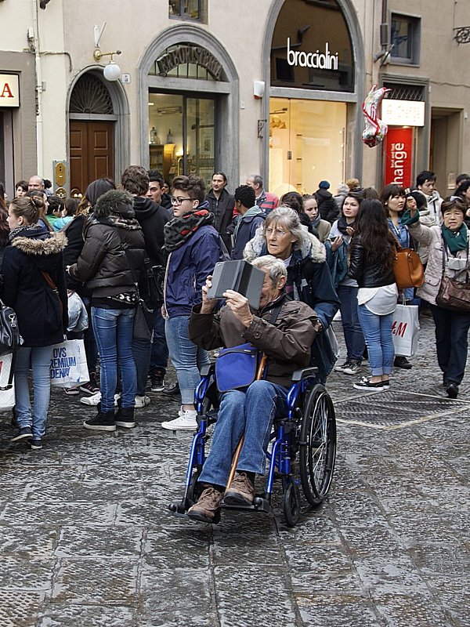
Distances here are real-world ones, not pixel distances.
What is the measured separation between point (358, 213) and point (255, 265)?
364 cm

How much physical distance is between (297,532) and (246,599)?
925 mm

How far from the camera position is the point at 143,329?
7.48 metres

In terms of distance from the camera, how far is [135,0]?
16.0 m

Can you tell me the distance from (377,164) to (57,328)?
624 inches

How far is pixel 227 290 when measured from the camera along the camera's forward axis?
207 inches

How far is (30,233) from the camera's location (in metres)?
6.73

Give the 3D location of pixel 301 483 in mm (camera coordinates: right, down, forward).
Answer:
(363, 924, 5363)

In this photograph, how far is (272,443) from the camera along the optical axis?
5.77 m

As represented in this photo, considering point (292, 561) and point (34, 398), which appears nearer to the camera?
point (292, 561)

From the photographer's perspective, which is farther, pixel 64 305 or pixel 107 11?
pixel 107 11

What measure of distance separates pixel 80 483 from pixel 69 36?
10377 mm

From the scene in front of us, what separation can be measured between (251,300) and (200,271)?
217 centimetres

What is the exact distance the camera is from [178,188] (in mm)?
7438

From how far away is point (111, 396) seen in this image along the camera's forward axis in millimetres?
7445

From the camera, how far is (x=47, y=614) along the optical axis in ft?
13.9

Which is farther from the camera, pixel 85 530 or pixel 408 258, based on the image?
pixel 408 258

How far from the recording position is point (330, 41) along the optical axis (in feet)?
67.3

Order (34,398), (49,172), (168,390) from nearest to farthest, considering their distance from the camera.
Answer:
1. (34,398)
2. (168,390)
3. (49,172)

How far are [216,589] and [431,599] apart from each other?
3.19ft

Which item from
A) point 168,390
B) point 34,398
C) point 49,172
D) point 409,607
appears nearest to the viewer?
point 409,607

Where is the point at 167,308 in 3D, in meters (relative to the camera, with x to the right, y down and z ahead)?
(-0.52, -0.04, 7.55)

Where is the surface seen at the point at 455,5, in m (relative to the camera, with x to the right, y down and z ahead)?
(5.19, -7.26, 23.28)
